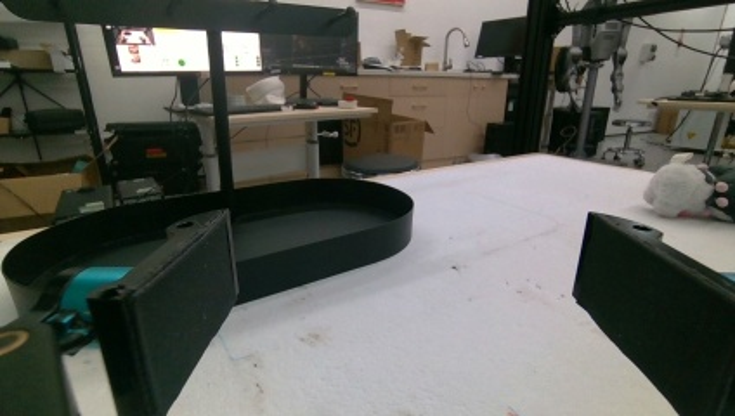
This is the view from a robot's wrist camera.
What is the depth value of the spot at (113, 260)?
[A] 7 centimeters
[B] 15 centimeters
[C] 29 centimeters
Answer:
[C]
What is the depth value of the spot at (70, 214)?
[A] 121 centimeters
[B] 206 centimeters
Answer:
[A]
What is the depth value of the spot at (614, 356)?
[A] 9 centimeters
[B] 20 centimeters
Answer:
[B]
